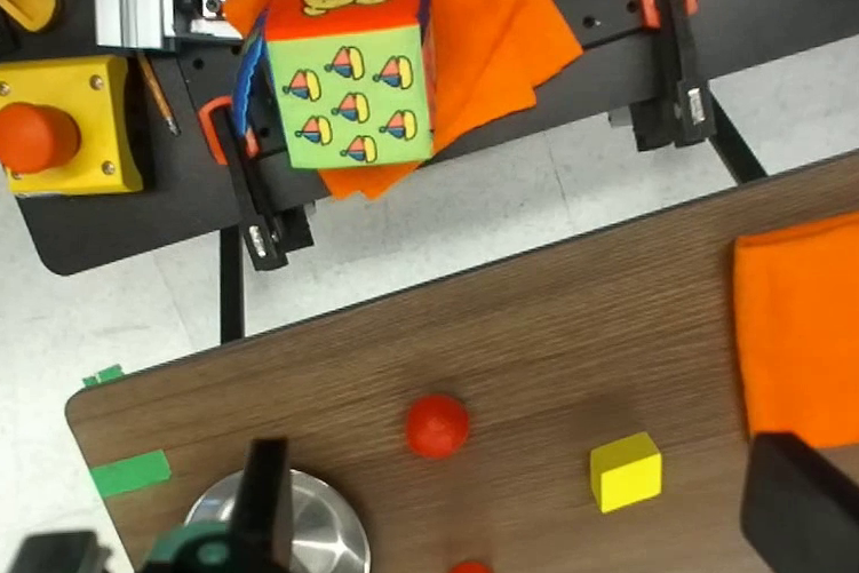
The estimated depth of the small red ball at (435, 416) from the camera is 56.0 cm.
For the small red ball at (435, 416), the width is 4.1 cm.
